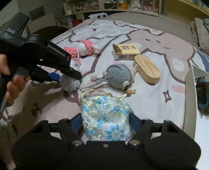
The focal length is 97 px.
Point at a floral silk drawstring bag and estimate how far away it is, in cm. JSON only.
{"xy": [105, 116], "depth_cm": 12.2}
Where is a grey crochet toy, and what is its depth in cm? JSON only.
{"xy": [118, 77], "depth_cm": 18.0}
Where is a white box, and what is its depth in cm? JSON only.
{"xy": [189, 94], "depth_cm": 15.3}
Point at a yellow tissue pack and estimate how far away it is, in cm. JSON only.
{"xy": [125, 51], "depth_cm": 25.0}
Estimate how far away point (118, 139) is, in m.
0.113
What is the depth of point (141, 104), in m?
0.180
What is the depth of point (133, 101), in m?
0.186
